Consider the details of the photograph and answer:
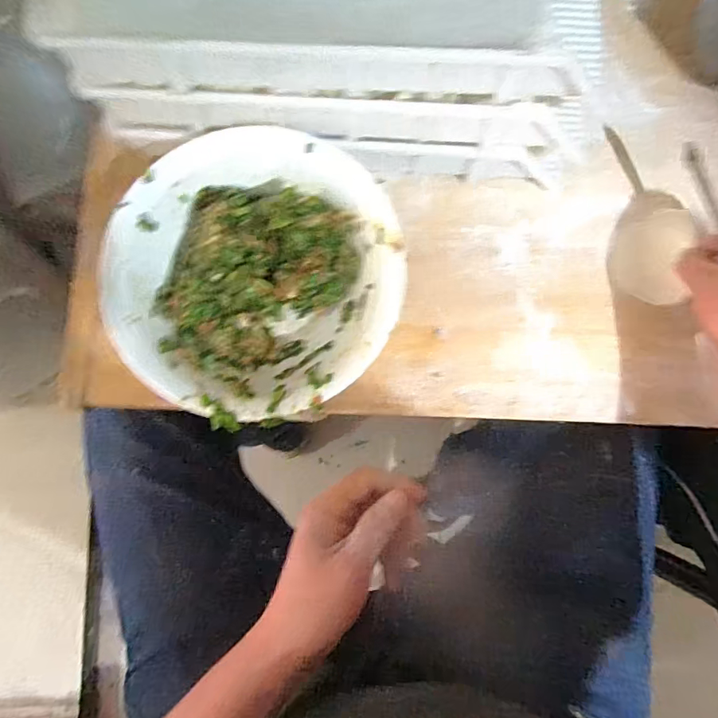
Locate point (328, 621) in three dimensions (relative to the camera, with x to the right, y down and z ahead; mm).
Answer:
(-18, 158, 292)

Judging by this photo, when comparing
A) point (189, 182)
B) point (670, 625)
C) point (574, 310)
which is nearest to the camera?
point (189, 182)

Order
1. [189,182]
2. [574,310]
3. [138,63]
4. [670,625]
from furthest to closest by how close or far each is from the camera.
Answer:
[670,625] → [574,310] → [189,182] → [138,63]

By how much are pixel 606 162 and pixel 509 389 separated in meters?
0.231

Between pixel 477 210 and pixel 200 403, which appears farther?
pixel 477 210

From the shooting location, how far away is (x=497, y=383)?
1.353 ft

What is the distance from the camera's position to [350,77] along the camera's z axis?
343 mm

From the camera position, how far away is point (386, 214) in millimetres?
361

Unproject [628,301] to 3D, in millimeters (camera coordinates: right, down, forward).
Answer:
(236, -50, 423)

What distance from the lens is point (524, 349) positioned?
1.368 feet

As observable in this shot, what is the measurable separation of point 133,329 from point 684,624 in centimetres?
79.1

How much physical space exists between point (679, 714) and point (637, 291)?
595 millimetres

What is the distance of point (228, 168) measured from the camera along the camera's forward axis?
0.385 meters

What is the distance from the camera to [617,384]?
1.361 ft

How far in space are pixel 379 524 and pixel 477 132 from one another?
297mm

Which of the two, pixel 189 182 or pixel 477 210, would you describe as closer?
pixel 189 182

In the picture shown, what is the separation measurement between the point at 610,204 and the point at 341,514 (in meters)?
0.360

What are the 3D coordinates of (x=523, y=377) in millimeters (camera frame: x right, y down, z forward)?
(140, 16, 414)

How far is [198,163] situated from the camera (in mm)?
376

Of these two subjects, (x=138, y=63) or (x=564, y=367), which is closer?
(x=138, y=63)

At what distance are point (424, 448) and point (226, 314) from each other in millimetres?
714

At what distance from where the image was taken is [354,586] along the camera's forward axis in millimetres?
300

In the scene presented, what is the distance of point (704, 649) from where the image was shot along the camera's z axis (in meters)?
0.641
